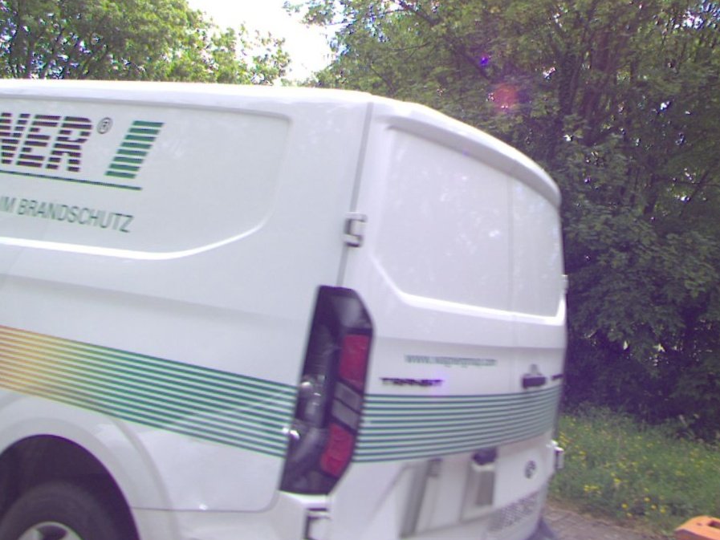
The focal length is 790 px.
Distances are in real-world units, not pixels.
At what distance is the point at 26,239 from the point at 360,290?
4.18ft

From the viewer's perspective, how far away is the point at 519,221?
9.21 ft

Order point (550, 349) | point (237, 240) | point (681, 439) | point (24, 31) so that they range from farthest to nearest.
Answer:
point (24, 31), point (681, 439), point (550, 349), point (237, 240)

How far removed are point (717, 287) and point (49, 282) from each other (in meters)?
9.03

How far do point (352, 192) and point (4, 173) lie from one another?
144 cm

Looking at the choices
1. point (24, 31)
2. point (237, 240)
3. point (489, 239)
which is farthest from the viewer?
point (24, 31)

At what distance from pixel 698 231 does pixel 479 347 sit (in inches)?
396

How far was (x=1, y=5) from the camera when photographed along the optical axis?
1140 inches

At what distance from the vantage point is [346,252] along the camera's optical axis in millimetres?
2127

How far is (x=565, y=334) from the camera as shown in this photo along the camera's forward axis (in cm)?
321

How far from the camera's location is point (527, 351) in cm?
276

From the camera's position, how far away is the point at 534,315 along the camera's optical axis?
2887 millimetres

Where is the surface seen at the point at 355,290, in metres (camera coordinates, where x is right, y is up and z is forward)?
(-0.01, -0.05, 2.12)

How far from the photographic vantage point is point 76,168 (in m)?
2.73

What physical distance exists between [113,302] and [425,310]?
91 cm

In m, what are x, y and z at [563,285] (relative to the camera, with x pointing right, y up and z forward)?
(0.89, -0.06, 3.39)

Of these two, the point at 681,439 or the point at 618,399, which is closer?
the point at 681,439

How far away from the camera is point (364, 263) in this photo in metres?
2.15

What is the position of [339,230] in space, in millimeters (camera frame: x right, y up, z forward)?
(-51, 102, 2147)

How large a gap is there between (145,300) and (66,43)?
1282 inches

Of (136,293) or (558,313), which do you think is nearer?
(136,293)

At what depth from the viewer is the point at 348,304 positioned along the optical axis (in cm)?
210

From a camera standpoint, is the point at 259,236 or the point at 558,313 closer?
the point at 259,236
